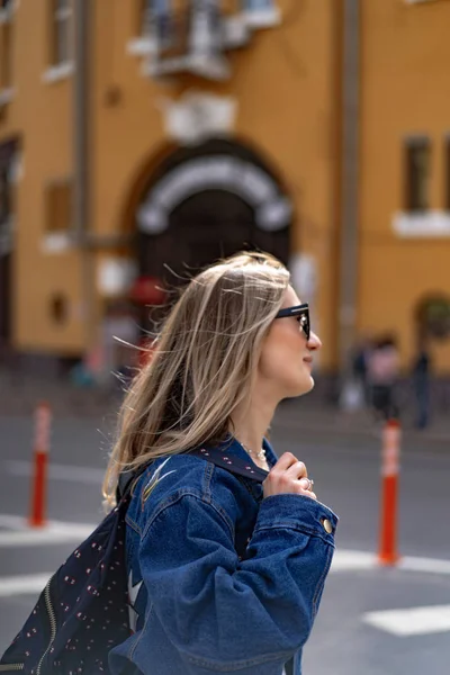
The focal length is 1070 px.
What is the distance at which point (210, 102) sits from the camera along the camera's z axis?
70.9ft

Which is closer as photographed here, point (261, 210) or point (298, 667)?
point (298, 667)

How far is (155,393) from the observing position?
2.27m

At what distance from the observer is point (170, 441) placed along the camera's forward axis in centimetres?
216

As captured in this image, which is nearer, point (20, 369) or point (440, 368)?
point (440, 368)

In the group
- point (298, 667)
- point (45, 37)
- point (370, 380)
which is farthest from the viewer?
point (45, 37)

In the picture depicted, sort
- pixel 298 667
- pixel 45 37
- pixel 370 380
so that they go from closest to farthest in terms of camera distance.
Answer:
pixel 298 667, pixel 370 380, pixel 45 37

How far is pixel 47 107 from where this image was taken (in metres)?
25.6

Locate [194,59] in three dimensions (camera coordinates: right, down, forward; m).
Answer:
(-0.60, -5.42, 20.83)

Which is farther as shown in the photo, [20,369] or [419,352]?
[20,369]

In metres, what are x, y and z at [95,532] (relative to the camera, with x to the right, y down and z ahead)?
(-0.27, 0.41, 2.23)

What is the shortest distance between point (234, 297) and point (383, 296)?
686 inches

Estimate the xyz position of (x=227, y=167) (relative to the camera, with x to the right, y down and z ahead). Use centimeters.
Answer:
(6, -348, 2186)

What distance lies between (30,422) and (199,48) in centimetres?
814

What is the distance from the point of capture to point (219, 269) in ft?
7.38

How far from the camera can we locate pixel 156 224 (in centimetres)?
2331

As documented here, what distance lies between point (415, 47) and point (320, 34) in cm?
208

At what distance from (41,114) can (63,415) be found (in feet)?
32.6

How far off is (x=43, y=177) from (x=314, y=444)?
547 inches

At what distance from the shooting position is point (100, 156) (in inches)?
949

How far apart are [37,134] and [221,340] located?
24.9 metres

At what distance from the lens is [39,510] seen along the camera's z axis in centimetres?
817

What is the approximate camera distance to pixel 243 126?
21.3 metres
